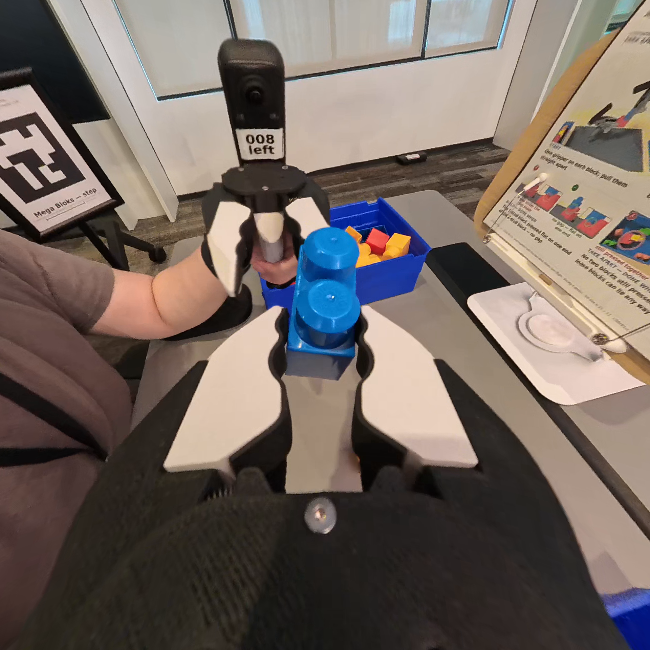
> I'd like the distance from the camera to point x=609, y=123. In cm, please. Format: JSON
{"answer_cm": 28.5}
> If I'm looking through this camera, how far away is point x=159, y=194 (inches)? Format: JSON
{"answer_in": 88.2}
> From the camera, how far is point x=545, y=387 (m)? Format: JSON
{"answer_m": 0.385}
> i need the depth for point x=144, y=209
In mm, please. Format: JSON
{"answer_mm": 2426}
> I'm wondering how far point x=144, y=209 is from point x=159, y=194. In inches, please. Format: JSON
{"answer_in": 12.3}
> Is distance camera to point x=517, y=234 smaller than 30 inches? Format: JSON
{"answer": true}
